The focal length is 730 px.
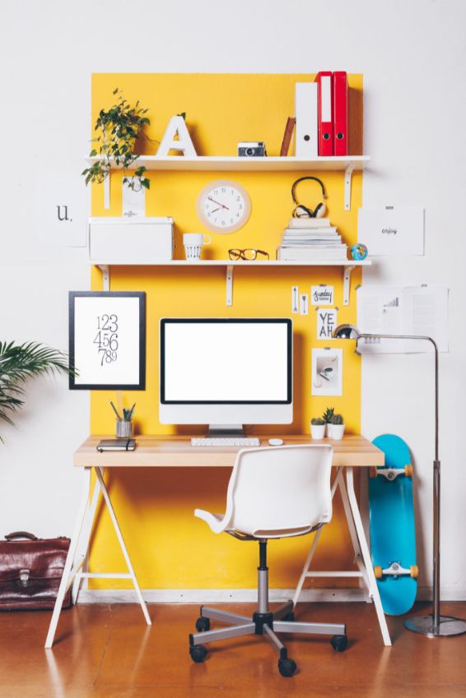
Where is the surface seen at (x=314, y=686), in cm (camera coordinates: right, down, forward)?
(29, 120, 256)

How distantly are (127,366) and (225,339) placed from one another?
0.52m

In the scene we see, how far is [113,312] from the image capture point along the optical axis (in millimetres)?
3426

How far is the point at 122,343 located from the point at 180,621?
50.5 inches

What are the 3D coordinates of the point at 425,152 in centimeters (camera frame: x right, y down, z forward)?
(91, -93, 344)

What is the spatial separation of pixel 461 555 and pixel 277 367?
1.30 meters

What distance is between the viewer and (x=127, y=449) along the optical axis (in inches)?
118

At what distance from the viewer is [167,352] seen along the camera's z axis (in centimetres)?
324

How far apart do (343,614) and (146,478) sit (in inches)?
43.1

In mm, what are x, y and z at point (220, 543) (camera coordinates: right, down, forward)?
(-60, 921, 3439)

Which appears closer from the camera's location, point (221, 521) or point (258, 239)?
point (221, 521)

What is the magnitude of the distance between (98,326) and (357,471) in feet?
4.64

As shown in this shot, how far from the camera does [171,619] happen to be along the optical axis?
319 centimetres

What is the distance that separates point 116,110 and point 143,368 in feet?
3.86

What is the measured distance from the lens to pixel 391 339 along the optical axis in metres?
3.45

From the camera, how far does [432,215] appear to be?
346cm

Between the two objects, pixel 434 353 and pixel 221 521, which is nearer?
pixel 221 521

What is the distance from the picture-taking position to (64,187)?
11.1ft

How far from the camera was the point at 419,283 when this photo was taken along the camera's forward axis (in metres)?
3.47

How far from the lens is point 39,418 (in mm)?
3434

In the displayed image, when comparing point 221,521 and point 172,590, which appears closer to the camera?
point 221,521
